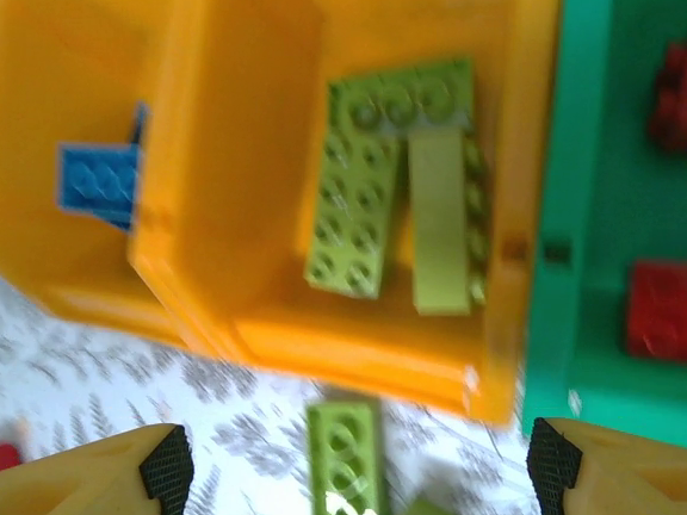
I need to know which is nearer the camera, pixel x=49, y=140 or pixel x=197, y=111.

pixel x=197, y=111

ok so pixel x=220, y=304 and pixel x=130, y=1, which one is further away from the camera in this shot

pixel x=130, y=1

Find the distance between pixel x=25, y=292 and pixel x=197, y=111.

approximately 5.9 inches

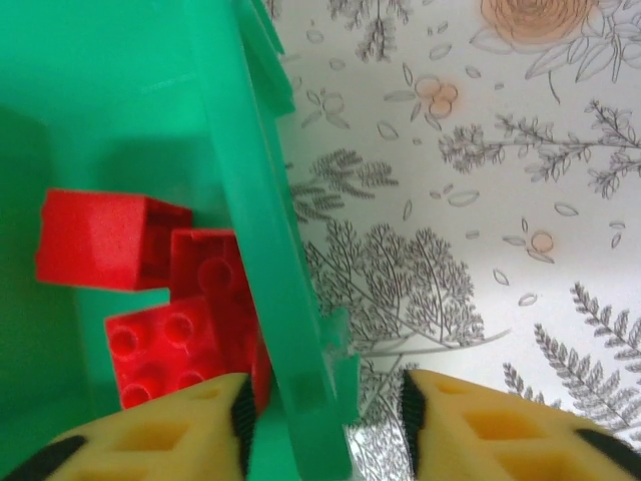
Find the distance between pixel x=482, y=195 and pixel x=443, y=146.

approximately 0.9 inches

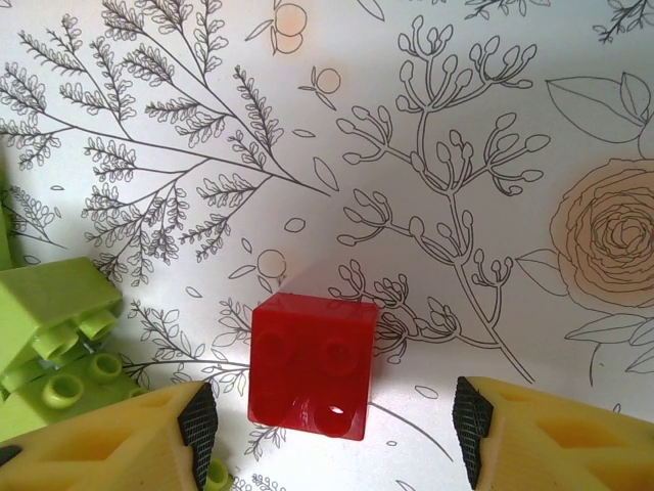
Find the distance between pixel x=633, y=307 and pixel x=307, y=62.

approximately 4.3 inches

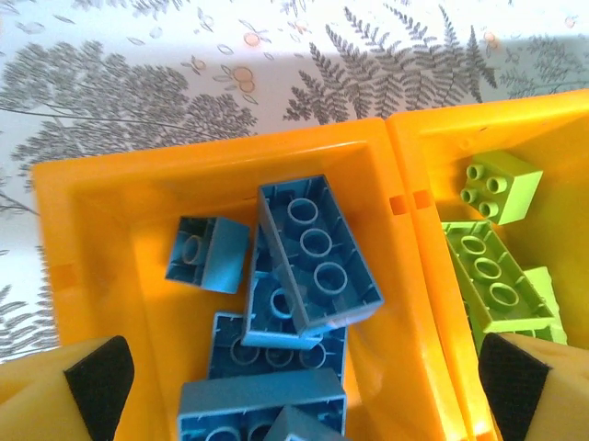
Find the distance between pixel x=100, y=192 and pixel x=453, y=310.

approximately 5.1 inches

